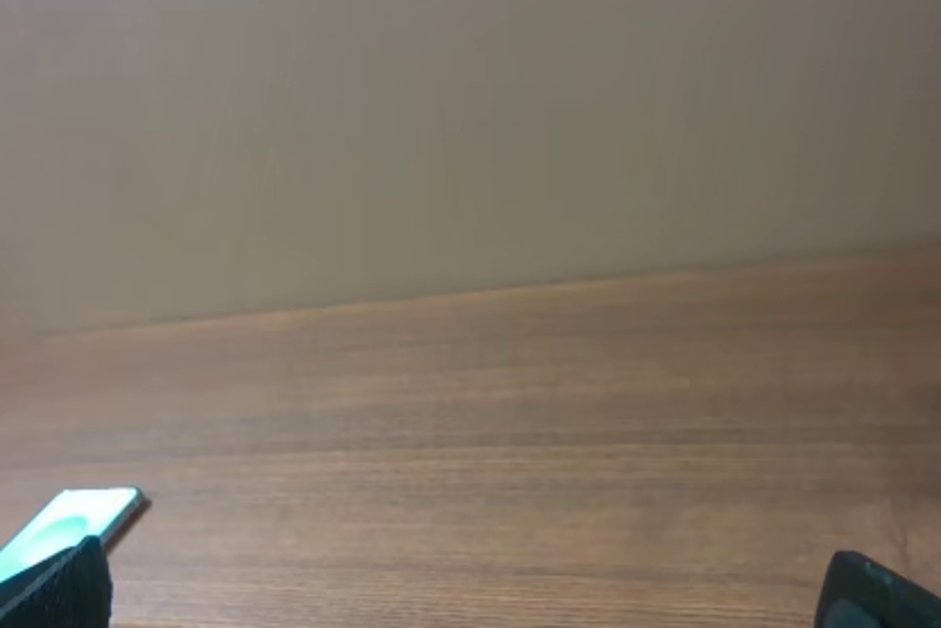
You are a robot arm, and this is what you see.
[INFO] the phone depth along approach from fingertips: 29.3 centimetres
[INFO] required lateral move for the phone: left
